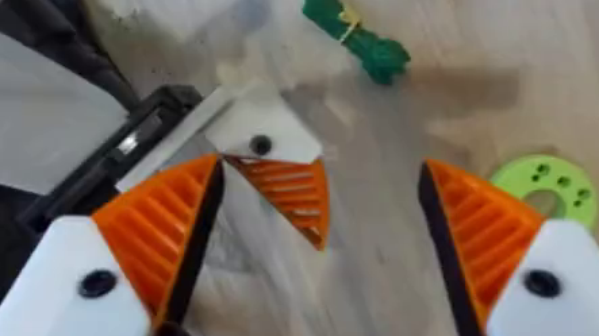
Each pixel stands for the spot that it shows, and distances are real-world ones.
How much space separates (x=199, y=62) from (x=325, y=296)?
239mm

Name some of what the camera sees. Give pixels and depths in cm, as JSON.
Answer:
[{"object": "vegetable", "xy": [353, 31], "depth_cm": 39.0}]

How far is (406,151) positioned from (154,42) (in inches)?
9.34

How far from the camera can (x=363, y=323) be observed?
0.456m

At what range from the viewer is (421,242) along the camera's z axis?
43.7cm

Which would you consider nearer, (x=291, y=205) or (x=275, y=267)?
(x=291, y=205)

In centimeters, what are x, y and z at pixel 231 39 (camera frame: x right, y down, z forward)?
(-5.8, -11.0, 42.5)

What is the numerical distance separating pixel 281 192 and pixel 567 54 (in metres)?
0.281

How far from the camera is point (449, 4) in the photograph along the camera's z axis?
40.0 centimetres

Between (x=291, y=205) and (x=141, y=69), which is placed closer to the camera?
(x=291, y=205)

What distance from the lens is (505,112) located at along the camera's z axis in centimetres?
41.1

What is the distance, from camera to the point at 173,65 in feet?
1.424

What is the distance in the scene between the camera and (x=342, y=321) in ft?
1.504

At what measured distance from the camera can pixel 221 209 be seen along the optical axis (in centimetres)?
45.4

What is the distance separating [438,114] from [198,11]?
0.728ft

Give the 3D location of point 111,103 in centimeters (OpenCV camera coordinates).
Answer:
(-9.0, -3.1, 24.1)

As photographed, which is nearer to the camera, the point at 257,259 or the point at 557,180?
the point at 557,180

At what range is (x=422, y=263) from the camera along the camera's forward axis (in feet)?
1.445
